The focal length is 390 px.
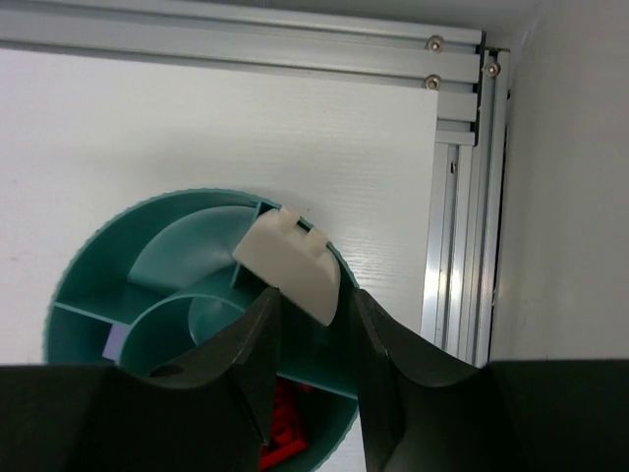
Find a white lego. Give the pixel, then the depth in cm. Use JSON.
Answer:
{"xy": [289, 264], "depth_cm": 15.6}

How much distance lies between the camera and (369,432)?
102 mm

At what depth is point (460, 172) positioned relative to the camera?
0.30 metres

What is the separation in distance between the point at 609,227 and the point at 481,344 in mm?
140

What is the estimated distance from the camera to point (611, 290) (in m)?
0.20

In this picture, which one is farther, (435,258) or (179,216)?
(435,258)

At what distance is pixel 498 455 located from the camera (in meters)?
0.04

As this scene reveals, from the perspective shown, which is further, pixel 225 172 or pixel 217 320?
pixel 225 172

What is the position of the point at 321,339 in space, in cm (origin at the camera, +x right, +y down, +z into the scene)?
(0.0, 5.4, 21.3)

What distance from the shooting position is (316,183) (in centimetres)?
27.1

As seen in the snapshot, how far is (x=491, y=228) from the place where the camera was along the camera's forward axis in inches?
12.00

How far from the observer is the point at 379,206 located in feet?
0.90

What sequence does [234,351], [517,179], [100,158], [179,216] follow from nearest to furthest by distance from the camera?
[234,351]
[179,216]
[100,158]
[517,179]

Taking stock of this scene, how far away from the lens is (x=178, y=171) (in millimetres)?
265

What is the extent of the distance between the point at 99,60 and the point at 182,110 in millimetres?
65

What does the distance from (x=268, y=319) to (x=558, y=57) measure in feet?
0.86

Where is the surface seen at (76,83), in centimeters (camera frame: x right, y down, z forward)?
(-16.7, -10.7, 25.9)

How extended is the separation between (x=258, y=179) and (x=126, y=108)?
102mm
